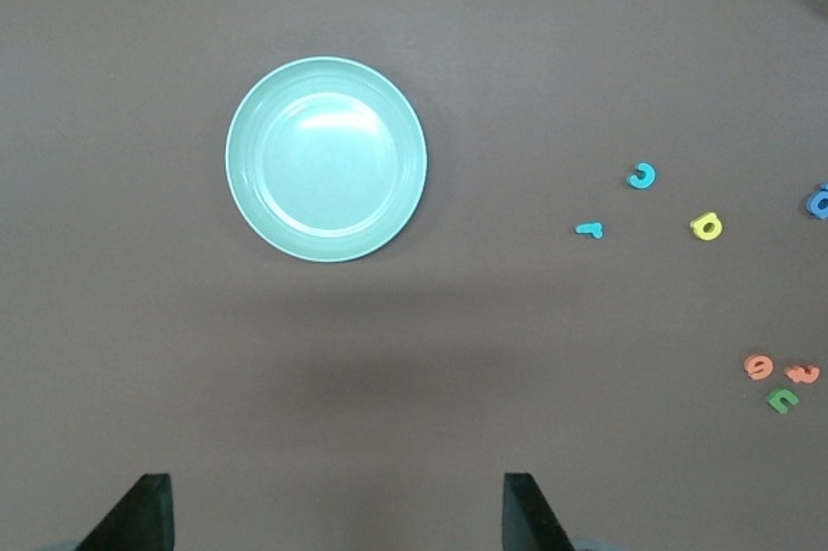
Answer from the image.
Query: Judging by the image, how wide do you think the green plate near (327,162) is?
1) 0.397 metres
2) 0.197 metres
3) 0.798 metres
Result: 2)
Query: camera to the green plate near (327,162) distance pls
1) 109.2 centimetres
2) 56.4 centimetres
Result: 2)
